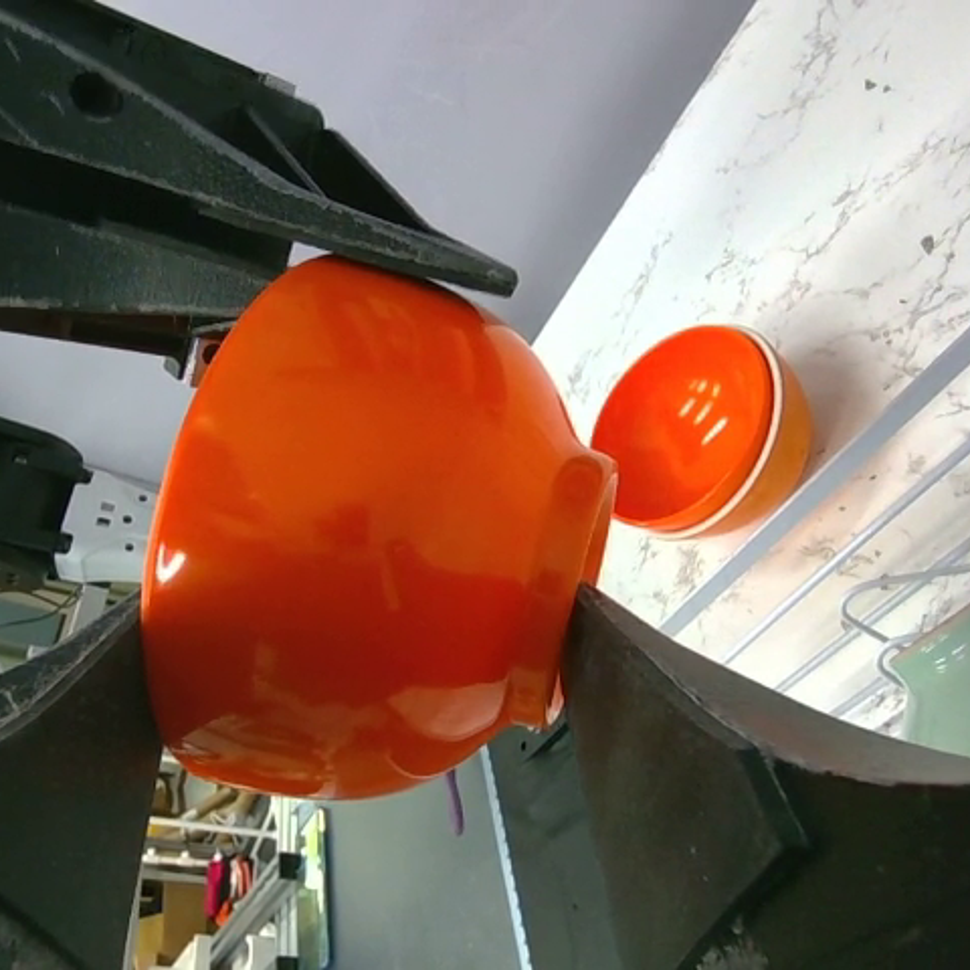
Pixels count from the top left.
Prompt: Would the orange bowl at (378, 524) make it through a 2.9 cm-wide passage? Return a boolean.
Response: False

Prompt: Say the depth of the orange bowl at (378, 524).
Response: 4.7 in

